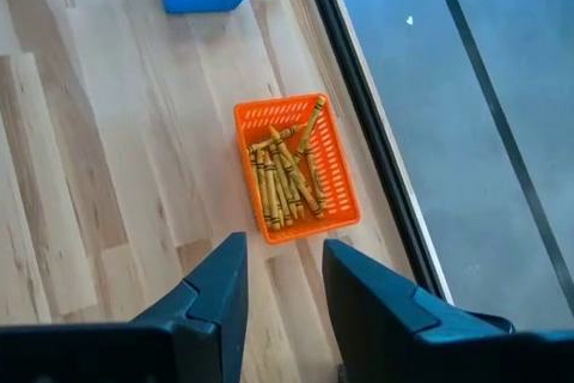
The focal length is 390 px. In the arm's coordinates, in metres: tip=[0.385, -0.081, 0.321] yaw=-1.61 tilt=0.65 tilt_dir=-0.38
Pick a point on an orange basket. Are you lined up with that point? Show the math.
Orange basket: at (284, 113)
Going straight down, the gripper lands at: (190, 276)
Gap right in the image ≈ 0.095 m
Gap up in the image ≈ 0.184 m
Image right, in the arm's axes = (cos(yaw), sin(yaw)) = (cos(-1.61), sin(-1.61)) = (-0.039, -0.999)
Image up, in the arm's axes = (-sin(yaw), cos(yaw)) = (0.999, -0.039)
Move = gap right × image right + gap up × image up = 0.095 × (-0.039, -0.999) + 0.184 × (0.999, -0.039) = (0.180, -0.102) m
Target = tip + move = (0.385, -0.081) + (0.180, -0.102) = (0.565, -0.183) m
Length of the move = √(0.180² + (-0.102)²) = 0.207 m
Lined up (within 0.02 m)? 0.207 ≥ 0.02, so no
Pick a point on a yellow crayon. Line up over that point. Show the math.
Yellow crayon: at (268, 162)
Going straight down, the gripper lands at: (190, 276)
Gap right in the image ≈ 0.083 m
Gap up in the image ≈ 0.131 m
Image right, in the arm's axes = (cos(yaw), sin(yaw)) = (cos(-1.61), sin(-1.61)) = (-0.039, -0.999)
Image up, in the arm's axes = (-sin(yaw), cos(yaw)) = (0.999, -0.039)
Move = gap right × image right + gap up × image up = 0.083 × (-0.039, -0.999) + 0.131 × (0.999, -0.039) = (0.128, -0.088) m
Target = tip + move = (0.385, -0.081) + (0.128, -0.088) = (0.513, -0.169) m
Length of the move = √(0.128² + (-0.088)²) = 0.155 m
Lined up to begin with (within 0.02 m)? 0.155 ≥ 0.02, so no
